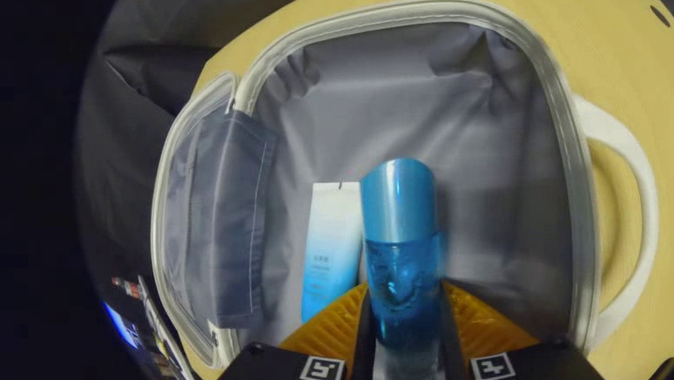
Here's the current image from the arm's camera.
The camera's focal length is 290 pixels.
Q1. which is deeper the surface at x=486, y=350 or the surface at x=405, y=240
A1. The surface at x=405, y=240

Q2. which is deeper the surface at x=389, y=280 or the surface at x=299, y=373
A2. The surface at x=389, y=280

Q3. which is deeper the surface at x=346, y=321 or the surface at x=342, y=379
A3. The surface at x=346, y=321

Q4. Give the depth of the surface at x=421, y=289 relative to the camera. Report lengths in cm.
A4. ~11.2cm

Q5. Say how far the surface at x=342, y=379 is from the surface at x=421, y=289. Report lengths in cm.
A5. ~6.0cm

